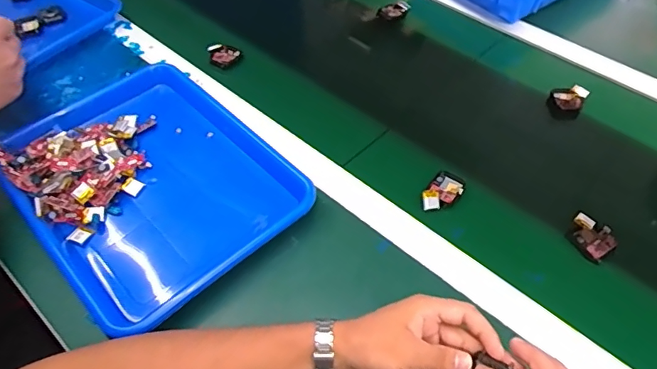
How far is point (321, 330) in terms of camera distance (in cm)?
40.3

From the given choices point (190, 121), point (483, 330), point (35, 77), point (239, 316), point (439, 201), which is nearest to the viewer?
point (483, 330)

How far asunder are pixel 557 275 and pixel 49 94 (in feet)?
2.313

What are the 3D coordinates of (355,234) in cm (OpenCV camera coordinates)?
(3.0, 5.5, 52.9)

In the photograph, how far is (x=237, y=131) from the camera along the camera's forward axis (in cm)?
62.2

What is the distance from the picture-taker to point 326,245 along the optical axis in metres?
0.527

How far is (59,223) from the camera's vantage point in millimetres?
533

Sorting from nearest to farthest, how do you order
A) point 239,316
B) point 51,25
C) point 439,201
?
point 239,316
point 439,201
point 51,25

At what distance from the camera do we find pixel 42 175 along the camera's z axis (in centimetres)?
56.0

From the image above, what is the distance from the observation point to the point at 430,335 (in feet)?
1.320

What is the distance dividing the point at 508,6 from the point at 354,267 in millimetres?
509

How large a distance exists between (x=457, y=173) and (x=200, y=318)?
326mm

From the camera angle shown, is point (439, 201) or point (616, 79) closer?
point (439, 201)

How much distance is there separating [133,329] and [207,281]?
0.075 m

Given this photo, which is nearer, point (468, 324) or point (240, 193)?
point (468, 324)

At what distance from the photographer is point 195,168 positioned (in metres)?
0.586

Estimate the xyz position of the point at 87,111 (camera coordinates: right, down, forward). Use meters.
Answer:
(-0.307, -0.093, 0.630)

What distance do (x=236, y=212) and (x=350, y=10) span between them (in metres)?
0.823

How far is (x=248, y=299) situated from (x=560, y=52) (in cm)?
62.5

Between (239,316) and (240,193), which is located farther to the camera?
(240,193)

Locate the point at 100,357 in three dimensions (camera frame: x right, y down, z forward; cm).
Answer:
(-17.9, 13.6, 38.6)

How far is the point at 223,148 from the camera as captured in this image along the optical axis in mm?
606

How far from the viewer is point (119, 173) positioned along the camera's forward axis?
564 mm
